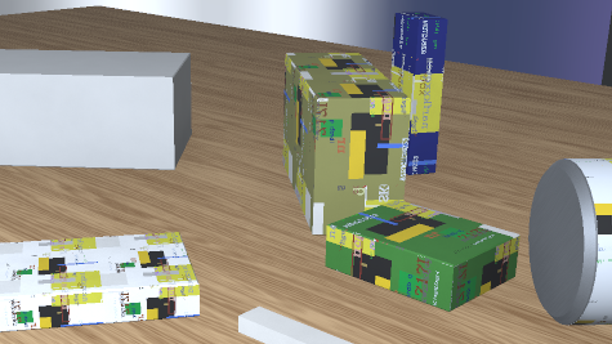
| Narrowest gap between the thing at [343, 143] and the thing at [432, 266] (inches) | 0.4 inches |
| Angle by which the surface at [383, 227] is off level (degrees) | 0° |
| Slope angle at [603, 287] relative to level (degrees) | 80° |
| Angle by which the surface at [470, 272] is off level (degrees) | 90° |
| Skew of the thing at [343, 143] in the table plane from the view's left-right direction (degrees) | 82° |
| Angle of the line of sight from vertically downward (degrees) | 73° |
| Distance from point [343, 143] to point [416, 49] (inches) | 6.0 inches |
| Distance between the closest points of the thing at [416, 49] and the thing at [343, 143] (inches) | 1.1 inches |
